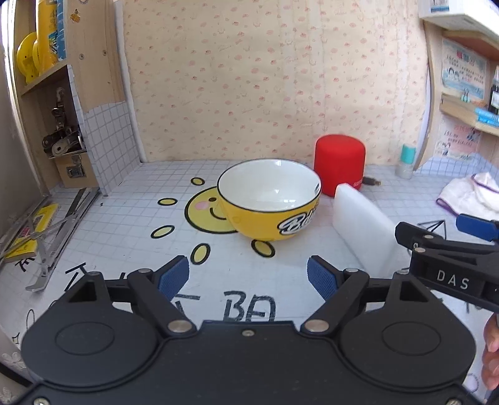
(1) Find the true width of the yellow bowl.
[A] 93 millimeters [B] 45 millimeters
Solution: [A]
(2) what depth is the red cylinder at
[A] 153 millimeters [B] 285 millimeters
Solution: [B]
